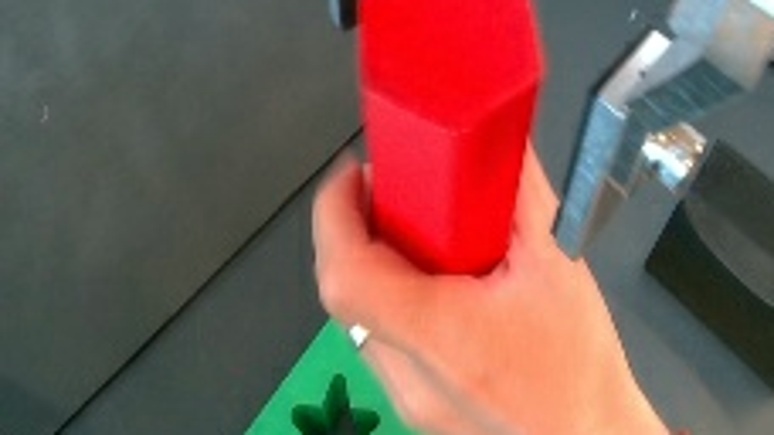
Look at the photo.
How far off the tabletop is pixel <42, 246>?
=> Its height is 8.6 cm.
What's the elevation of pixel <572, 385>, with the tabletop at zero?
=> Its height is 21.3 cm.
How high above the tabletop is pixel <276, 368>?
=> Its height is 0.0 cm.
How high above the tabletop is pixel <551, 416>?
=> Its height is 21.0 cm.
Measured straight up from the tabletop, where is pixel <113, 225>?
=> It's 6.8 cm up.
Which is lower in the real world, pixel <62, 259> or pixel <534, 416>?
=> It's pixel <62, 259>.
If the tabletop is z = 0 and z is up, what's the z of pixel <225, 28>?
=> It's 10.1 cm up.
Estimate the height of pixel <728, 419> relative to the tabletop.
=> It's 0.0 cm up.
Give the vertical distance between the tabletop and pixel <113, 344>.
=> It's 1.8 cm up.
